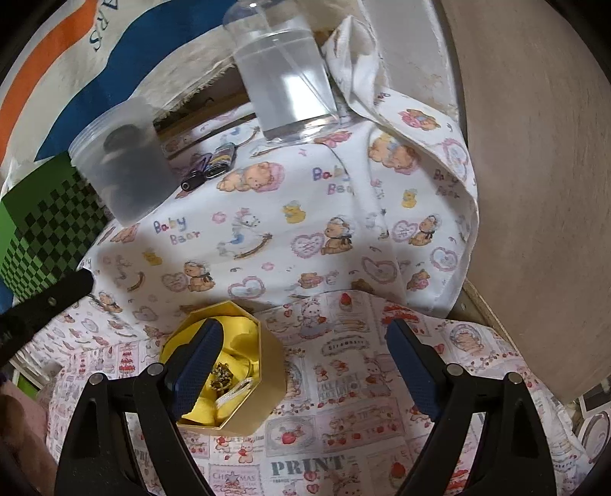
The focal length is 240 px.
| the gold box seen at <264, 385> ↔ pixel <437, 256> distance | 0.22 m |
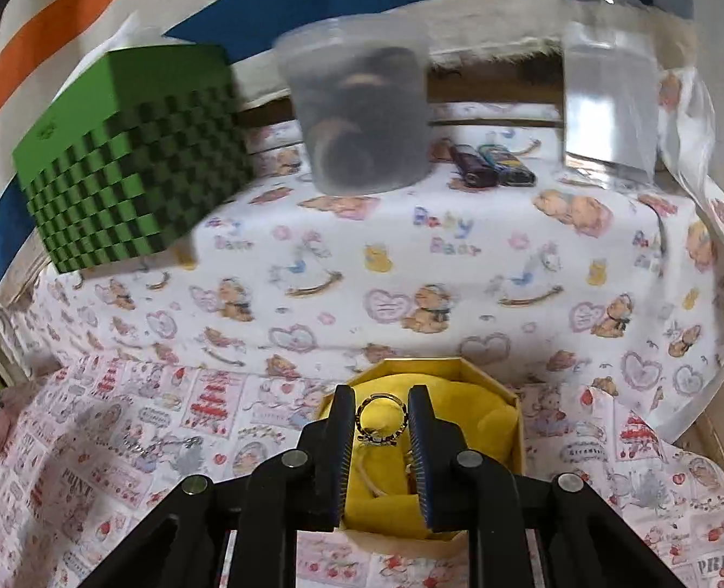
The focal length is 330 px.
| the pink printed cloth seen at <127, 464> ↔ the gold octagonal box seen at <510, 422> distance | 0.30 m |
